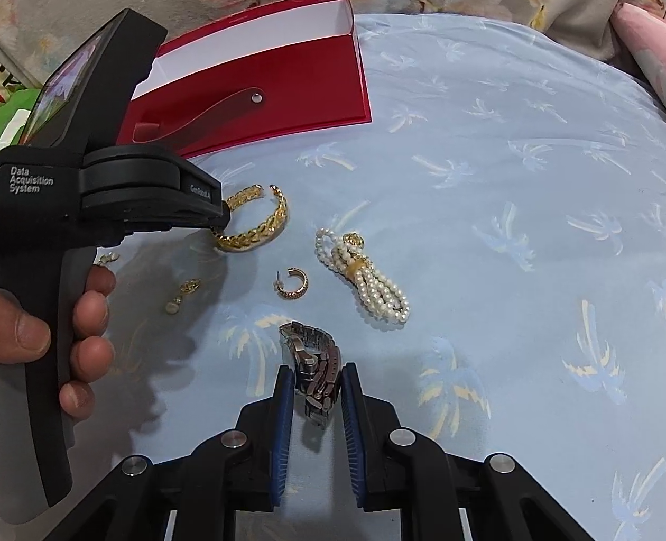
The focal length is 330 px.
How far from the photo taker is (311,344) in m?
0.138

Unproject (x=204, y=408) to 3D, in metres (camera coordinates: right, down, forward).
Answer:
(-0.064, 0.069, 0.145)

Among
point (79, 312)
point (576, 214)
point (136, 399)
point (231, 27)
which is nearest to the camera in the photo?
point (79, 312)

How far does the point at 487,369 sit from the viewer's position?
13.4 centimetres

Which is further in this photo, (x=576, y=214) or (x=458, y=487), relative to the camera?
(x=576, y=214)

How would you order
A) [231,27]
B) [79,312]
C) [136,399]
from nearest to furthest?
1. [79,312]
2. [136,399]
3. [231,27]

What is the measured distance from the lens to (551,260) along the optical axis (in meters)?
0.163

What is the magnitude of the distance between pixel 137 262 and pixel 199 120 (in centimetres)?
13.8

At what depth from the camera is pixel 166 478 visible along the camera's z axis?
58mm

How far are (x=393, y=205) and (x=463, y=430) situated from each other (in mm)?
143

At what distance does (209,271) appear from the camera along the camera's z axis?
0.667 ft

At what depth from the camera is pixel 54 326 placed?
87mm

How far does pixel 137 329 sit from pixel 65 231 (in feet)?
0.412

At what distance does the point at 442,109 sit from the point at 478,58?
0.553ft

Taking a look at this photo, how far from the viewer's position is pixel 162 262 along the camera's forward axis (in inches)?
8.64

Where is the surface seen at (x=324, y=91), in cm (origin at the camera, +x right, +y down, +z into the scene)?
(-0.6, -16.2, 26.6)

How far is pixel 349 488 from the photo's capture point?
0.112 metres

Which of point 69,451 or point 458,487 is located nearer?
point 458,487

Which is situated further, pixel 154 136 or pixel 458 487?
pixel 154 136

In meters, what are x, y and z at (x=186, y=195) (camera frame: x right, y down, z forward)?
(-0.056, -0.030, 0.115)

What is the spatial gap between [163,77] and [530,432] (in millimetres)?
635

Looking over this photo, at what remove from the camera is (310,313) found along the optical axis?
0.170 m

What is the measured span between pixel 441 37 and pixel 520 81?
0.137 m
